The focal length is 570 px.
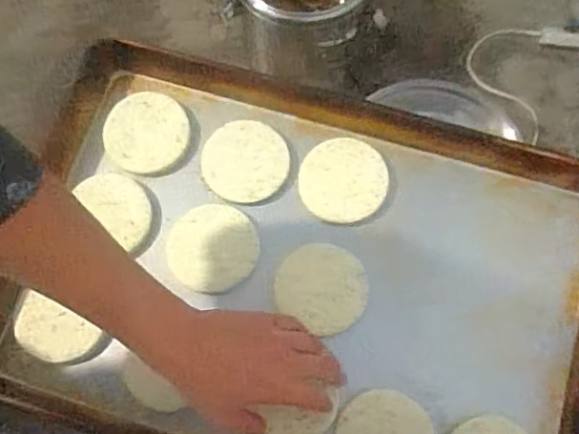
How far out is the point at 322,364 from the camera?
0.528m

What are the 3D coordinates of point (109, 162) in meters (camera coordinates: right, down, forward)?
(-0.205, -0.061, 0.656)

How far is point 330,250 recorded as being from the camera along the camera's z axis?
62.1 cm

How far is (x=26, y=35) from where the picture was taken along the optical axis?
0.602 metres

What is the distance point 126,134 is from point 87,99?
0.203 ft

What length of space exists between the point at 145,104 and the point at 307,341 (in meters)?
0.338

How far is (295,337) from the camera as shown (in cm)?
52.7

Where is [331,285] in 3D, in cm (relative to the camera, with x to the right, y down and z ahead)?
(4.4, 7.4, 60.6)

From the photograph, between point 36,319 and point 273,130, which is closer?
point 36,319

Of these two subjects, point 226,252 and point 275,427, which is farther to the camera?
point 226,252

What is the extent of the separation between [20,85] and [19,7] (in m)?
0.103

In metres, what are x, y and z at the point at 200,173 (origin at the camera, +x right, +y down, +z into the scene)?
(-0.102, -0.049, 0.661)

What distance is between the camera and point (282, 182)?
65.2 centimetres

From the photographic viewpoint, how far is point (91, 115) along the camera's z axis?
68.6 centimetres

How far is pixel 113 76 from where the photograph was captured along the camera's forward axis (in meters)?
0.661

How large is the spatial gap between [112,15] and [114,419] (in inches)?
16.34

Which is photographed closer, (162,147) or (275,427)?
(275,427)

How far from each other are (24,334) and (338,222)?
1.157 ft

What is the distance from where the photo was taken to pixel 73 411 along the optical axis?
0.578m

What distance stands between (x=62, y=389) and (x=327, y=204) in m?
0.344

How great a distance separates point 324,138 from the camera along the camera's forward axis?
2.172 feet
